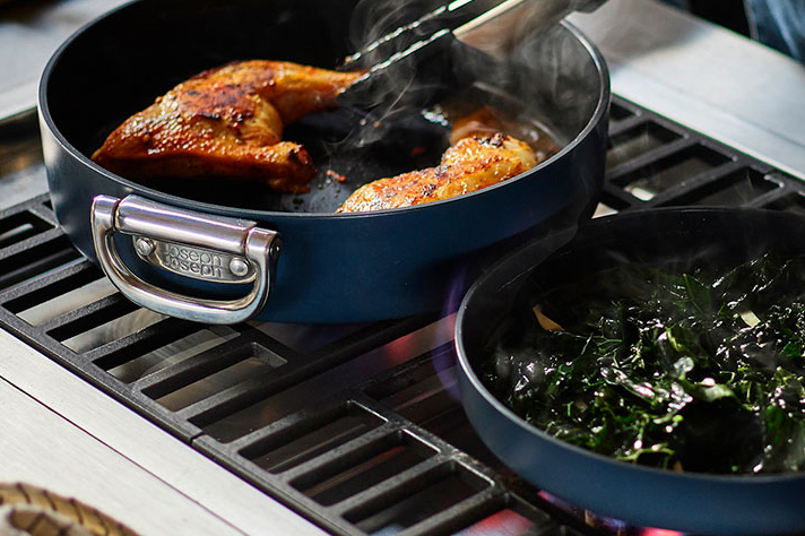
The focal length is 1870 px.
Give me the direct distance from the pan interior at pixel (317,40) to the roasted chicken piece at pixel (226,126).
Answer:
about 12.5 centimeters
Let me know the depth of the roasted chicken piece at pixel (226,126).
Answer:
about 91.9 centimeters
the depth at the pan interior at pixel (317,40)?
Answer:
about 102.8 centimeters
